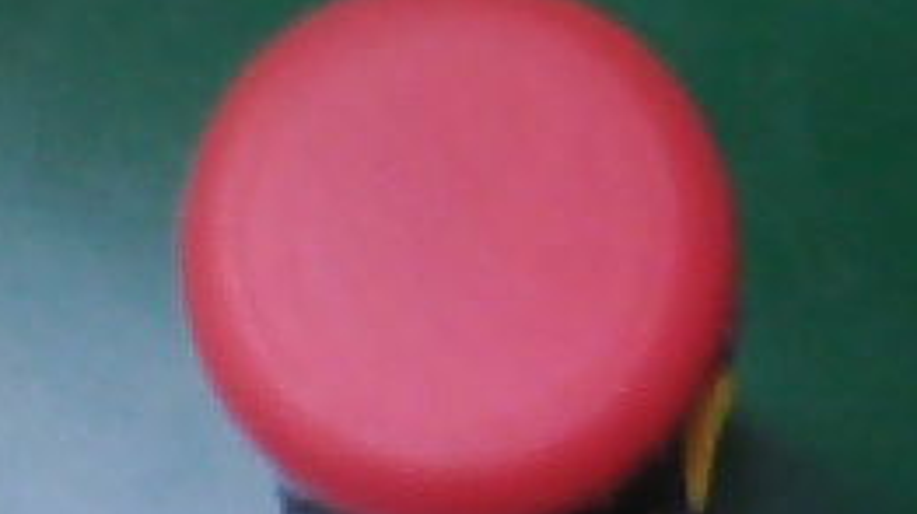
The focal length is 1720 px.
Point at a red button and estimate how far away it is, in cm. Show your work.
Location: (460, 211)
Opposite edges: (183, 255), (736, 255)
Span in pixels = 736 − 183 = 553 px
Physical span ≈ 3.4 cm
Depth = focal length × physical span ÷ span in pixels = 1720 × 3.4 ÷ 553 = 10.6 cm
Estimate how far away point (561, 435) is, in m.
0.100
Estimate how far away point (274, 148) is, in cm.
10.6
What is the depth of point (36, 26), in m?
0.202
